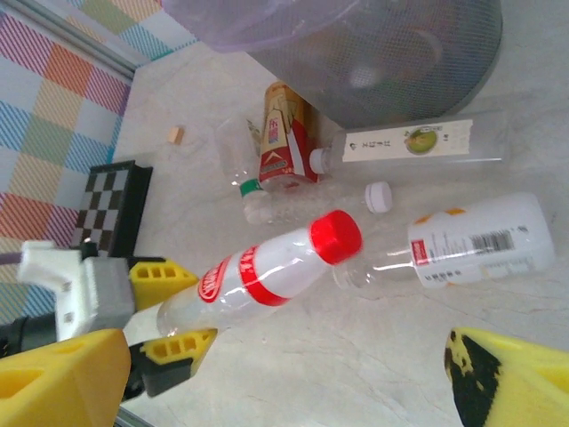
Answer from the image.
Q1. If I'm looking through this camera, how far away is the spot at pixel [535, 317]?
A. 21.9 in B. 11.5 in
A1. B. 11.5 in

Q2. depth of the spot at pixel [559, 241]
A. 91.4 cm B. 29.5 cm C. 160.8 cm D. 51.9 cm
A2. B. 29.5 cm

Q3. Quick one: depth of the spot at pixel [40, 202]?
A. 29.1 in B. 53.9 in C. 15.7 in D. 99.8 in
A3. A. 29.1 in

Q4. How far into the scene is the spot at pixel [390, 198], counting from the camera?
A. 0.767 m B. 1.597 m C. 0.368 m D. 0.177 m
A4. C. 0.368 m

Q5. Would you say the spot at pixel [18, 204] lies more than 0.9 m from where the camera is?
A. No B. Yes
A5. A. No

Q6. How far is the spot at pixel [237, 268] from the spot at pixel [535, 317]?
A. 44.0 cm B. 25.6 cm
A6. B. 25.6 cm

